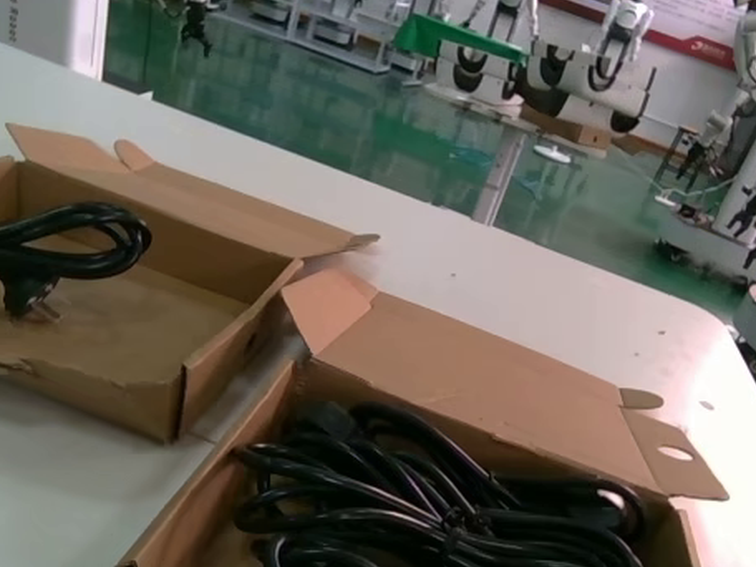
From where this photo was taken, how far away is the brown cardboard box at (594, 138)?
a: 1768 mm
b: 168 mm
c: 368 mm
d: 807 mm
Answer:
a
